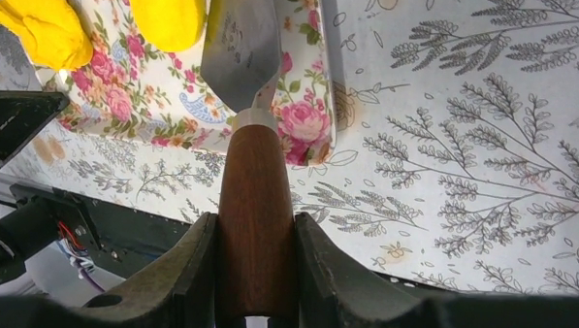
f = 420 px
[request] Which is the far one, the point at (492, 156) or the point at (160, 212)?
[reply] point at (160, 212)
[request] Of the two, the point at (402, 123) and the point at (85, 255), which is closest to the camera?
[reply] point at (402, 123)
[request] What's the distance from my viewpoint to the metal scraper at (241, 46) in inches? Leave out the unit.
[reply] 7.7
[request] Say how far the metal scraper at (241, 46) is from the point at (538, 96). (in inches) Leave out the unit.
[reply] 5.1
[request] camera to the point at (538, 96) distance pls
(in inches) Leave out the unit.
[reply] 7.1
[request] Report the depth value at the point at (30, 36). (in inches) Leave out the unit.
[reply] 12.7
